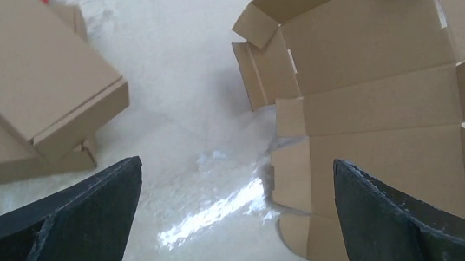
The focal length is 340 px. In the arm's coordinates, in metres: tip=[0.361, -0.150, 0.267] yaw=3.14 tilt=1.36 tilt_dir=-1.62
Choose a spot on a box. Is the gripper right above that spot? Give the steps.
Box: at (379, 116)
Going straight down, the gripper lands at: (195, 245)
Gap right in the image ≈ 0.150 m
Gap up in the image ≈ 0.095 m
Image right, in the arm's axes = (cos(yaw), sin(yaw)) = (cos(3.14), sin(3.14)) = (-1.000, 0.002)
Image up, in the arm's axes = (-sin(yaw), cos(yaw)) = (-0.002, -1.000)
Move = gap right × image right + gap up × image up = 0.150 × (-1.000, 0.002) + 0.095 × (-0.002, -1.000) = (-0.150, -0.095) m
Target = tip + move = (0.361, -0.150) + (-0.150, -0.095) = (0.211, -0.245) m
Distance to move = √((-0.150)² + (-0.095)²) = 0.178 m
Lined up (within 0.02 m)? 0.178 ≥ 0.02, so no
